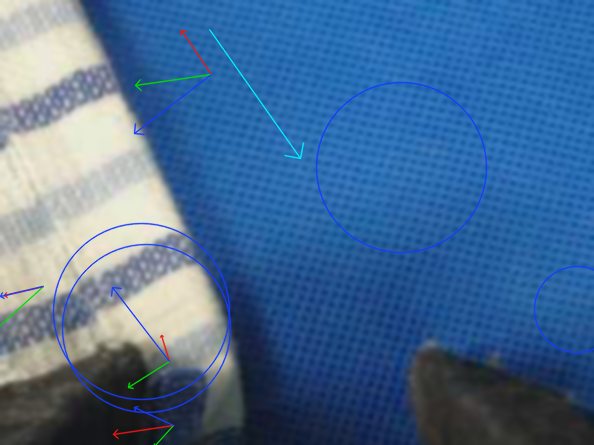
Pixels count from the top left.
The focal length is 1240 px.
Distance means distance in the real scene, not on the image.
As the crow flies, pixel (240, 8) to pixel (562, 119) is 48 mm.
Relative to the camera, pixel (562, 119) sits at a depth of 176 mm.
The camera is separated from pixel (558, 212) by 172 mm.
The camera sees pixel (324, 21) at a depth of 180 mm.
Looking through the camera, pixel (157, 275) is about 161 mm away.
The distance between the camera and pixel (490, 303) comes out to 168 mm.
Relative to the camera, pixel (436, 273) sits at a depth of 169 mm.
